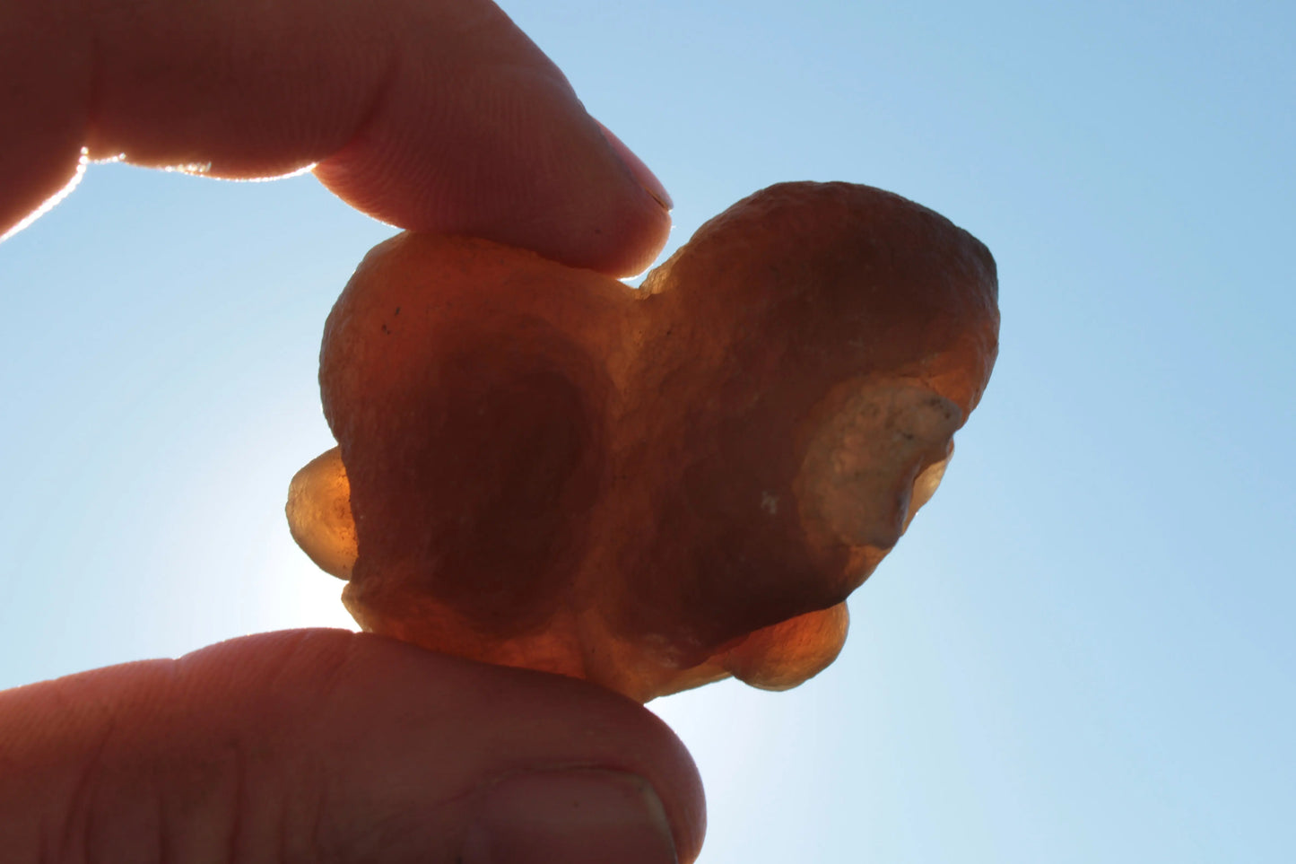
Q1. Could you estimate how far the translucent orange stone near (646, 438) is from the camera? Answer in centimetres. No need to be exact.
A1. It's roughly 7 centimetres from the lens.

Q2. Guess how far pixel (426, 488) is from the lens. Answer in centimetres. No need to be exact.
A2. I'd estimate 7 centimetres.

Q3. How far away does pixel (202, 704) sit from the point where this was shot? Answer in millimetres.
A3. 68 millimetres.

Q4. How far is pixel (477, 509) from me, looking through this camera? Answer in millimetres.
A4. I'd estimate 71 millimetres.

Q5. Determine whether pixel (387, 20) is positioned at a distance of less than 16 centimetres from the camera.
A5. yes

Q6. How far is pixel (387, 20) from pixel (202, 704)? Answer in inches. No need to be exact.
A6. My estimate is 2 inches.

